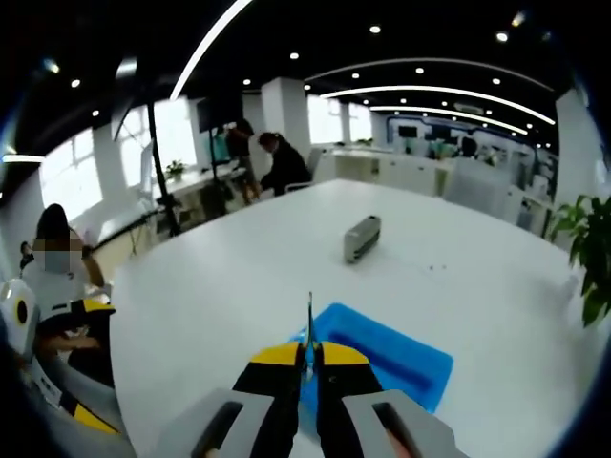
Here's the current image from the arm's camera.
Depth to the small grey box at (363, 239), please. (Unit: m) Leave out the unit.
0.397
How far into the scene is the table at (240, 276), counting from the camera, in m? Leave out the unit.
0.397
Work out how far point (228, 357) is from the camera's viewpoint. (Unit: m) Leave out the unit.
0.233
Depth of point (346, 100) from the viewer, in m? Leave out the unit.
4.569
What's the additional depth of point (318, 283) compared with point (268, 318), in m? Leave out the unit.
0.067
Estimate the distance that separates the small grey box at (363, 239) and the table at (240, 276). (Unit: m) Leave out the unit.
0.263
